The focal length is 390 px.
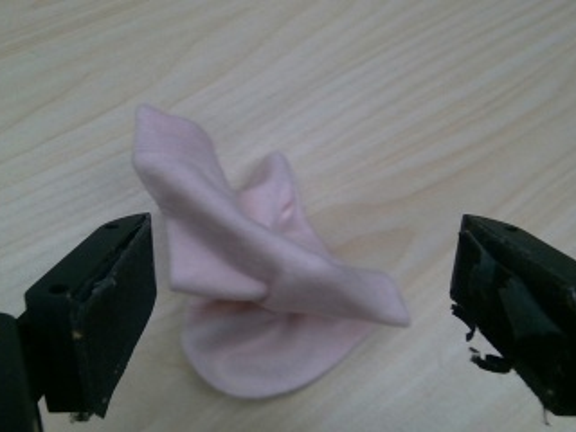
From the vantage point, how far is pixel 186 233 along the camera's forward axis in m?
0.123

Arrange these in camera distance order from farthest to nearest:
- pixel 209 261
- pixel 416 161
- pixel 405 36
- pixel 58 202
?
pixel 405 36, pixel 416 161, pixel 58 202, pixel 209 261

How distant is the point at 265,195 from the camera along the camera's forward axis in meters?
0.152

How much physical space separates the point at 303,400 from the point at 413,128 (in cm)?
13.1

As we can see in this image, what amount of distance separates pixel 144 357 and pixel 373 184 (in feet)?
0.391

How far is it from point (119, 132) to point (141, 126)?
59 millimetres

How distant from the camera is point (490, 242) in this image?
0.087m

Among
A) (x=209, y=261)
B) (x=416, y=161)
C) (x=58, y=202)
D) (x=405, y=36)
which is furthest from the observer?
(x=405, y=36)

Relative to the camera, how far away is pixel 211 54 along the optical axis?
18.7 centimetres

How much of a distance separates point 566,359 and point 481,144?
0.478 ft

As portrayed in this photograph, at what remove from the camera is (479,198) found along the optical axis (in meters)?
0.183

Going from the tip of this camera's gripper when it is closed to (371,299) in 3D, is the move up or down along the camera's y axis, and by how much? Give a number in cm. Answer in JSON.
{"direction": "down", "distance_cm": 1.9}

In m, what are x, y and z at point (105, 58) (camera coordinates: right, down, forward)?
(-0.086, -0.074, 0.179)

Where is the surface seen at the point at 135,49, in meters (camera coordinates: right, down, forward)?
(-0.073, -0.079, 0.183)

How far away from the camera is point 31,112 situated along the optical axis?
0.547 ft

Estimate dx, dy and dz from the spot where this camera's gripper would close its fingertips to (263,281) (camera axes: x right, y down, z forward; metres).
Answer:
(-0.013, 0.013, 0.011)

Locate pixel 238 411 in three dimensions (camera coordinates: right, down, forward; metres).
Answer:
(-0.019, 0.073, 0.144)

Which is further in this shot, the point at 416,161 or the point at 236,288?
the point at 416,161

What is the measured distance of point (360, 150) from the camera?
182mm

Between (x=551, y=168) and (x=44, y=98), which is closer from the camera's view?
(x=44, y=98)

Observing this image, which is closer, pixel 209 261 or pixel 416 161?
pixel 209 261

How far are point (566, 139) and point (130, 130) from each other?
0.690ft

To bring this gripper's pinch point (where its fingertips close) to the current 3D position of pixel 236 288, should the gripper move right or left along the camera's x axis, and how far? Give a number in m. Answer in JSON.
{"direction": "left", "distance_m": 0.022}

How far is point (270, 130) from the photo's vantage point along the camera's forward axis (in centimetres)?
17.9

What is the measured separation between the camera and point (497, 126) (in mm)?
196

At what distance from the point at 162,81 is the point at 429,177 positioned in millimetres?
131

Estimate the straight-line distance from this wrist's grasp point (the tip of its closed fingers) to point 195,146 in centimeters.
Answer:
5.0
